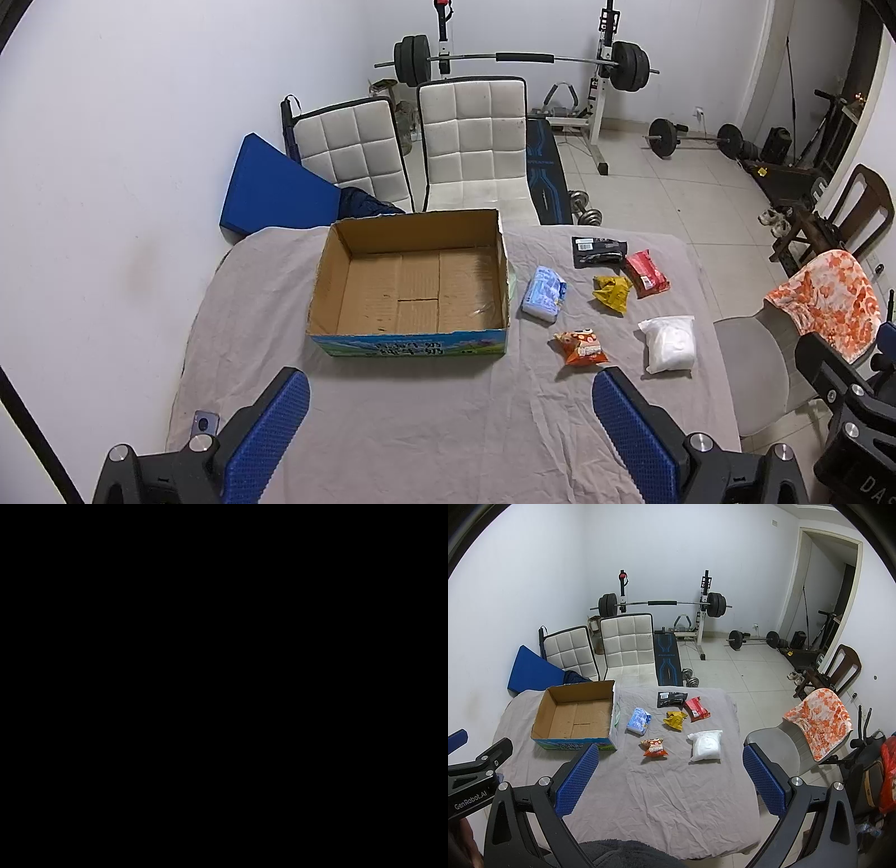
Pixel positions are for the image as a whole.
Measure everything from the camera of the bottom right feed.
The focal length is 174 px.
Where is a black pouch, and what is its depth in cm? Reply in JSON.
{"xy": [671, 698], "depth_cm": 71.9}
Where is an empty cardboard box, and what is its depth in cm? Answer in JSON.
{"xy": [576, 716], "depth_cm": 65.8}
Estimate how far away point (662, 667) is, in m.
1.771
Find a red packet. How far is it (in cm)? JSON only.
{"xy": [696, 709], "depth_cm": 67.2}
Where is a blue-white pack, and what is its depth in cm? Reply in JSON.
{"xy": [639, 720], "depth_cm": 63.1}
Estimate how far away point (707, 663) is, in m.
2.082
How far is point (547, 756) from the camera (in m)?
0.525
